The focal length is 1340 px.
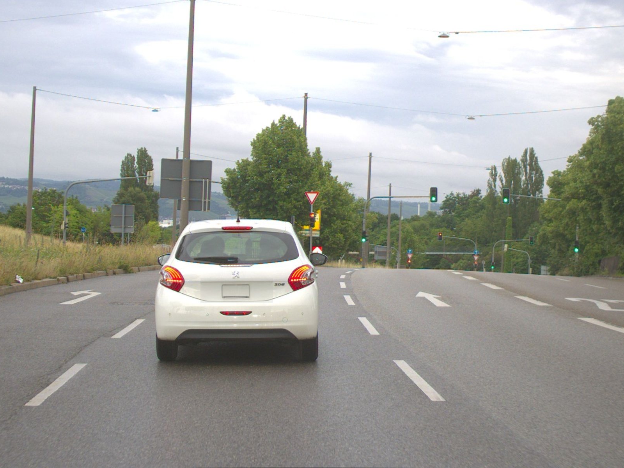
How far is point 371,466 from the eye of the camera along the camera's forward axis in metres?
8.26

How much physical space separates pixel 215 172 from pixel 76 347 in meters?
45.6

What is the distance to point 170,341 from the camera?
499 inches

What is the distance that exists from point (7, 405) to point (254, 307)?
2.76 metres

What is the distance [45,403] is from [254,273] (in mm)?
2704

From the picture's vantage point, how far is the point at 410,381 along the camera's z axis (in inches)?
486

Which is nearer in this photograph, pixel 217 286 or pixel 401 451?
pixel 401 451

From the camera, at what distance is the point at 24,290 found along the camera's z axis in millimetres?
26240

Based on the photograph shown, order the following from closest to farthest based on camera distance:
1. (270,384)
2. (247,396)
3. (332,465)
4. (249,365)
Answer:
(332,465) → (247,396) → (270,384) → (249,365)

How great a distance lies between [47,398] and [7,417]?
3.71ft

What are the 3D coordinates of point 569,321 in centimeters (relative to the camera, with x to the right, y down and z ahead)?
(385, 130, 2004)

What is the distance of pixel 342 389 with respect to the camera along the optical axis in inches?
471

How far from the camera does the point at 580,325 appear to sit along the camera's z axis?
1913 centimetres

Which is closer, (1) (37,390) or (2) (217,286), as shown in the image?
(1) (37,390)

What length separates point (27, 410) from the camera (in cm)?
1036

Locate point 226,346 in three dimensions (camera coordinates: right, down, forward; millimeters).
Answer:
(-806, 1057, 12606)

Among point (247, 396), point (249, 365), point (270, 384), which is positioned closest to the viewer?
point (247, 396)

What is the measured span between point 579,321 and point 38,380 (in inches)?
398

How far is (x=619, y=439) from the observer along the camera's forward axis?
9289 mm

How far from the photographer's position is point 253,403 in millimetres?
10828

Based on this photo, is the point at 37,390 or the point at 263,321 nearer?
the point at 37,390

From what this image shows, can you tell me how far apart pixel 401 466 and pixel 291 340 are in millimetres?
4489

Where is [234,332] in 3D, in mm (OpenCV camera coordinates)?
(-736, 928, 12618)
